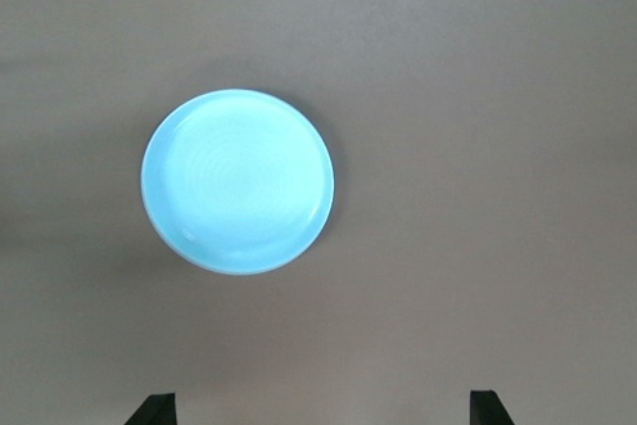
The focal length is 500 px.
### Distance, please: fingertips to the plate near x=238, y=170. In centimetres, please. Reply in plain English.
The plate sits 37cm from the gripper's fingertips.

